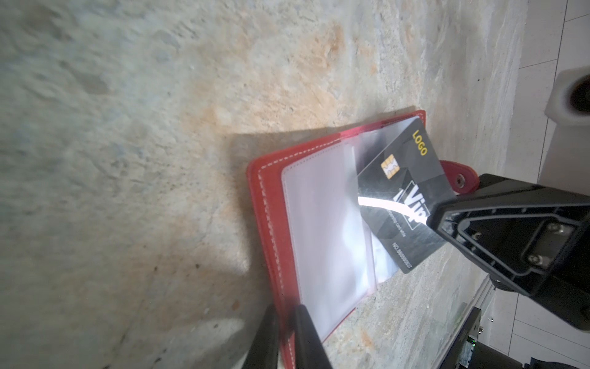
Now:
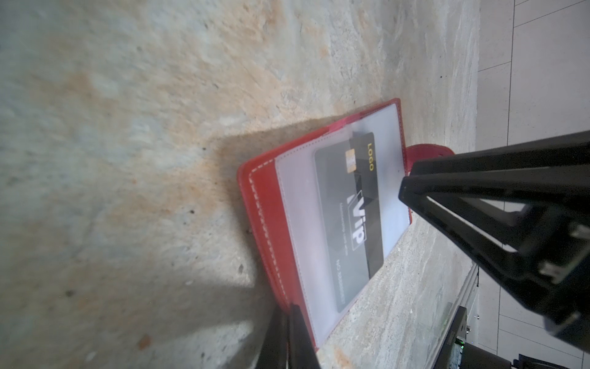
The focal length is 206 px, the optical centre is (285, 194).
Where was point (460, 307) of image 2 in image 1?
[475, 308]
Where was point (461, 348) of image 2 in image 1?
[472, 346]
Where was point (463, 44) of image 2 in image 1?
[505, 43]
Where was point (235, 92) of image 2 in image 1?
[304, 113]
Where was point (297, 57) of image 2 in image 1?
[352, 78]
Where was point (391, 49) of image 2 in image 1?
[432, 58]
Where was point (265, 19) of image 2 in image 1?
[330, 47]
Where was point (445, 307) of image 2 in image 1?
[460, 306]
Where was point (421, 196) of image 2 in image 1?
moved
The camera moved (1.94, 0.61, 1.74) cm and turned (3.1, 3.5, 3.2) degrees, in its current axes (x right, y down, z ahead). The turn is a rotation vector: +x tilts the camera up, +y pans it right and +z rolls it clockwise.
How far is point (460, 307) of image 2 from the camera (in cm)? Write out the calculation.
Same point in image 1: (475, 308)
Lens distortion: small, but non-square pixels can throw off triangulation
Estimated depth ~ 36.1 cm
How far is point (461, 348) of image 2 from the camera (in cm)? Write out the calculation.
Same point in image 1: (472, 346)
Lens distortion: small, but non-square pixels can throw off triangulation
Estimated depth ~ 32.0 cm
